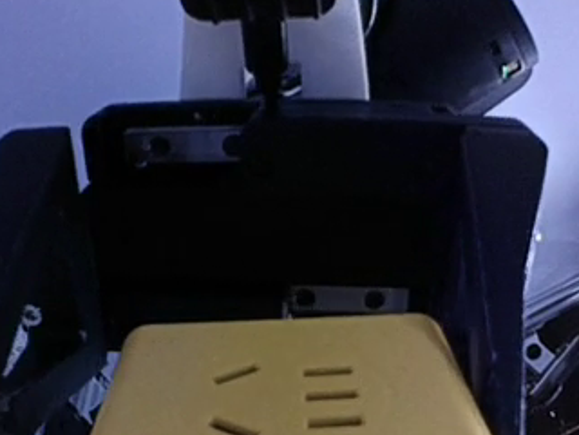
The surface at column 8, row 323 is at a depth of 11.2 centimetres.
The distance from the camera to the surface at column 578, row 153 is 76.4 centimetres.
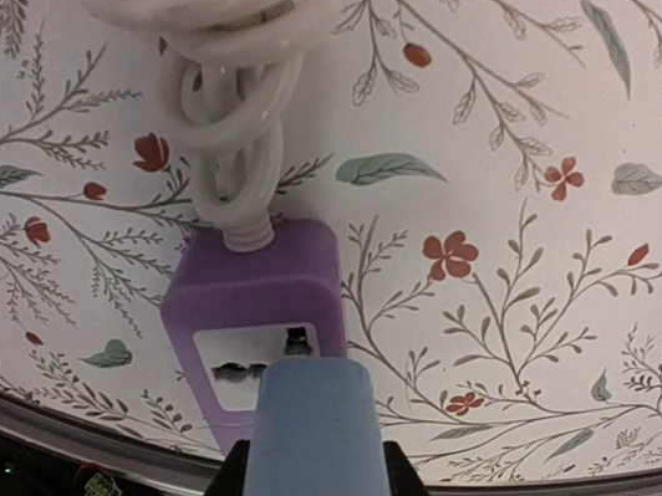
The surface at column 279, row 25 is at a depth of 6.8 centimetres.
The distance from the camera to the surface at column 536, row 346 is 15.7 centimetres.
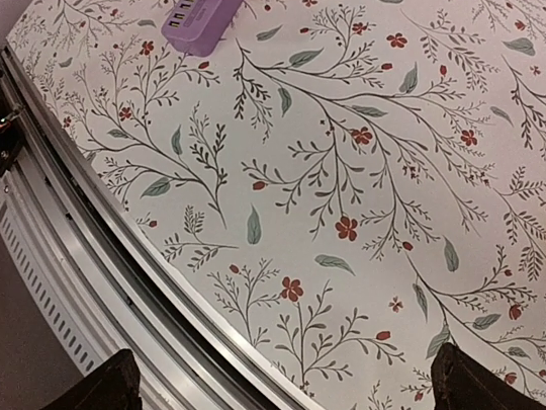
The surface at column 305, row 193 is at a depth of 26.9 centimetres.
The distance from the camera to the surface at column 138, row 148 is 31.5 centimetres.
